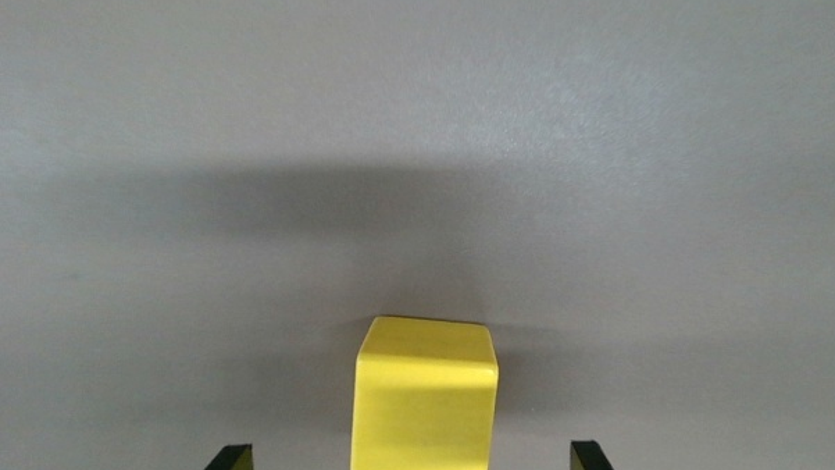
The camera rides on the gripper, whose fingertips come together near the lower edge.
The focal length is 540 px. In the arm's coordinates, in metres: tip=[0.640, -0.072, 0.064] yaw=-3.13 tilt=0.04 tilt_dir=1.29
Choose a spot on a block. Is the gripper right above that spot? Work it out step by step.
Block: pixel (424, 406)
Where the gripper would land: (417, 410)
Gap right in the image: about 0.003 m
Gap up in the image: about 0.002 m
Image right, in the arm's axes = (cos(yaw), sin(yaw)) = (cos(-3.13), sin(-3.13)) = (-1.000, -0.012)
Image up, in the arm's axes = (-sin(yaw), cos(yaw)) = (0.012, -1.000)
Move = gap right * image right + gap up * image up = 0.003 * (-1.000, -0.012) + 0.002 * (0.012, -1.000) = (-0.003, -0.002) m
Goal = tip + move = (0.640, -0.072) + (-0.003, -0.002) = (0.637, -0.074) m
Distance to move = sqrt((-0.003)^2 + (-0.002)^2) = 0.004 m
Lined up (within 0.02 m)? 0.004 < 0.02, so yes
